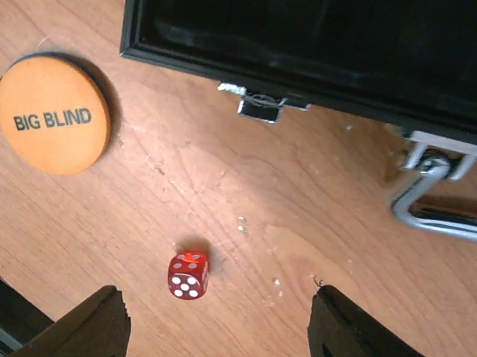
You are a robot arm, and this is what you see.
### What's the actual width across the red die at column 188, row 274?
18 millimeters

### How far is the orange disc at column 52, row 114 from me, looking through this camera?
137 millimeters

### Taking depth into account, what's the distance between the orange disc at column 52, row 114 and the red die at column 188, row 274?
86 millimeters

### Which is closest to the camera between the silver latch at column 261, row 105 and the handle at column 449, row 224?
the silver latch

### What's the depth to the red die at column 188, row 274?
147 millimeters

